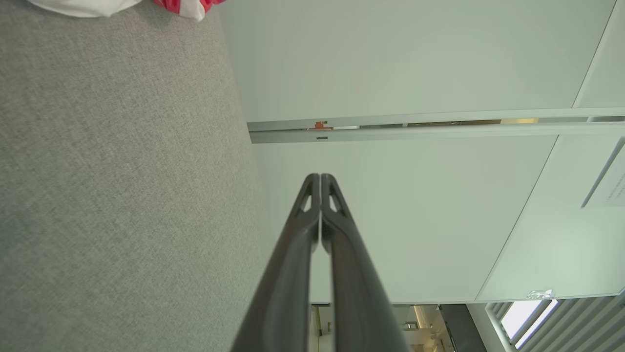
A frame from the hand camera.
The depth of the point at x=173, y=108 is 220 mm.
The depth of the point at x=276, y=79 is 681 mm.
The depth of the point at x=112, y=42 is 159 mm.
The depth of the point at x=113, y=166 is 159 mm.
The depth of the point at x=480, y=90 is 656 mm.
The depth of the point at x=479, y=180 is 786 mm.
